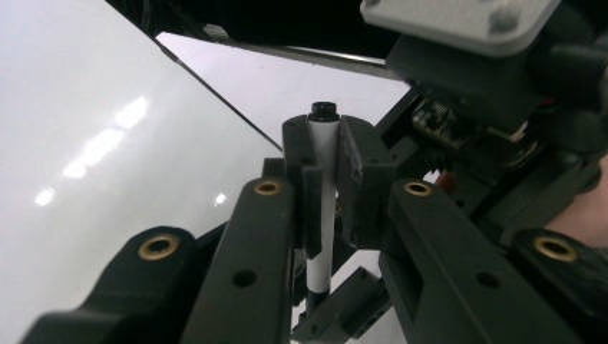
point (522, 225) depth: 0.103 m
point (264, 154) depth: 0.253 m
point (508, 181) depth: 0.109 m
